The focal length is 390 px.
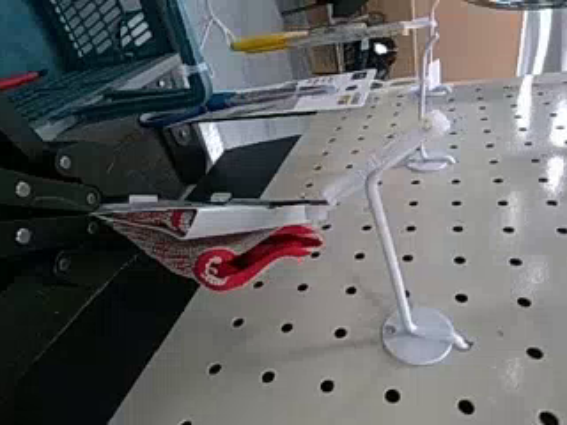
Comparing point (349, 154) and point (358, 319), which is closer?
point (358, 319)

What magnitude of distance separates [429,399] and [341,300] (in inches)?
2.72

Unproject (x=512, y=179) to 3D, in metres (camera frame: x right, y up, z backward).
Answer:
(0.165, 0.024, -0.264)

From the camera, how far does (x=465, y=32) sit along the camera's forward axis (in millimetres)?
2825

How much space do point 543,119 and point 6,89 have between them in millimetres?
507

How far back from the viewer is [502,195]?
253mm

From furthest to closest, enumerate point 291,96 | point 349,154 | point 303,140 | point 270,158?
1. point 270,158
2. point 303,140
3. point 349,154
4. point 291,96

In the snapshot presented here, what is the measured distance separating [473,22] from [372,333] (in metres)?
3.287

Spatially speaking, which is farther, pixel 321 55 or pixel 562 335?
pixel 321 55

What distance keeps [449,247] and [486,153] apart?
0.125m

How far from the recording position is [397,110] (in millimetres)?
420

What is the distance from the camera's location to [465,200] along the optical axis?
0.845 feet

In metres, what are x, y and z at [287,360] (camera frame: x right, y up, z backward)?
(0.002, -0.072, -0.188)

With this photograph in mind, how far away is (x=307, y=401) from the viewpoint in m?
0.168

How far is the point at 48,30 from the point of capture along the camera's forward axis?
0.430 metres

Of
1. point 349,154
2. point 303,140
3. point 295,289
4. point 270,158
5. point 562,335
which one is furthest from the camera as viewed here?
point 270,158

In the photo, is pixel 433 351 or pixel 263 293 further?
pixel 263 293

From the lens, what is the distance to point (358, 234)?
0.832 ft

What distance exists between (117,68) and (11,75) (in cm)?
9.7

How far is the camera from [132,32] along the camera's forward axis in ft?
1.382

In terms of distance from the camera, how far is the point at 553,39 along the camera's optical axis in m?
3.249

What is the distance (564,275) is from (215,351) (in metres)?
0.185

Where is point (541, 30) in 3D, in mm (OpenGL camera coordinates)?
(2297, 1623, -3239)
